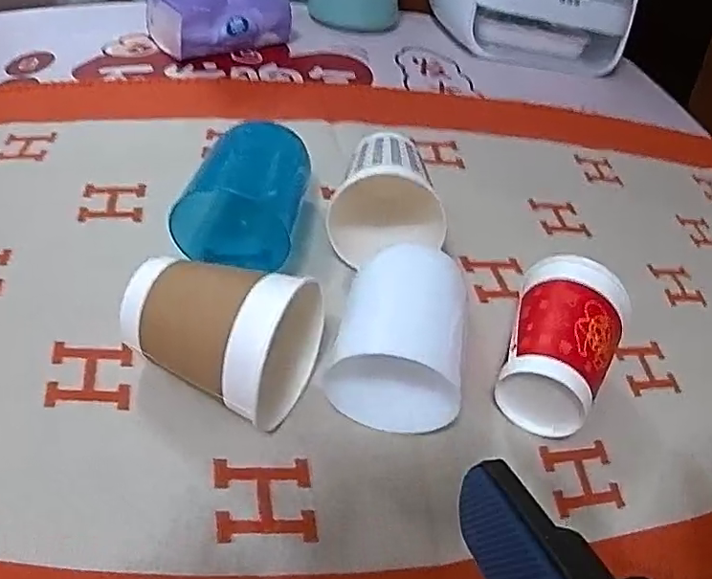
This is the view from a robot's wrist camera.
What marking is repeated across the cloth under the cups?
The cloth has orange letter H shapes repeated all over it.

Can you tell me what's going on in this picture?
Several cups in different colours and designs are lying on their sides on a patterned tablecloth, with a few other items at the back of the table.

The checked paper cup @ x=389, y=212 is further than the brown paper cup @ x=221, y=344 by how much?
107 millimeters

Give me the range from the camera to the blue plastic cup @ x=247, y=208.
316 millimeters

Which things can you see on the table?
There are five cups lying on a cloth, with a purple pack, a pale green object and a white object with an opening behind them.

